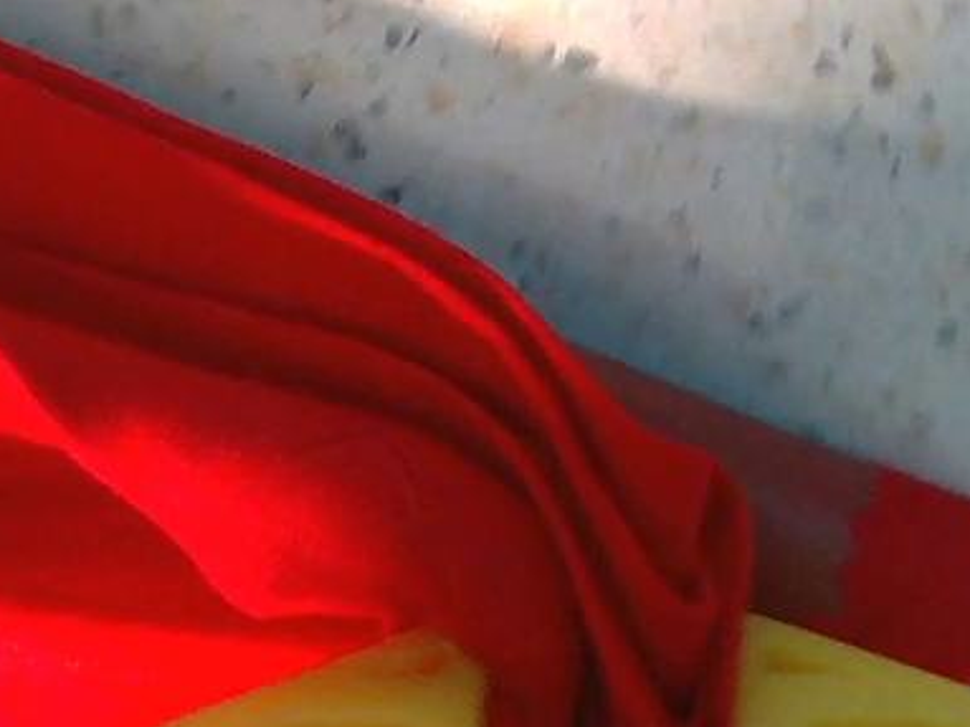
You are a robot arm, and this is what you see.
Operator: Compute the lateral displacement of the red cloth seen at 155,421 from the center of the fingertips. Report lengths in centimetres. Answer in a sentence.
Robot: The off-center distance of the red cloth seen at 155,421 from the gripper centerline is 4.1 cm to the left.
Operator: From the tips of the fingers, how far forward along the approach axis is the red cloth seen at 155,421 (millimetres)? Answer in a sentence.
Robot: The forward distance from the fingertips along the approach axis to the red cloth seen at 155,421 is 6 mm.
